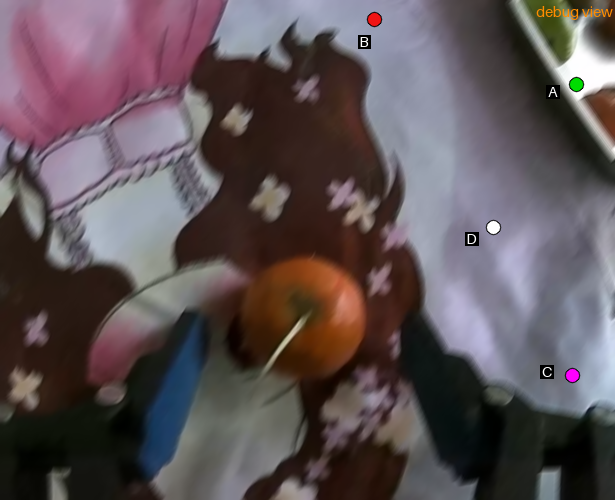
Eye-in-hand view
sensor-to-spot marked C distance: 5.7 inches
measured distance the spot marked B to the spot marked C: 7.4 inches
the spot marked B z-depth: 6.0 inches
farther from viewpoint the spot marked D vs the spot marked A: the spot marked A
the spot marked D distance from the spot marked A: 4.9 inches
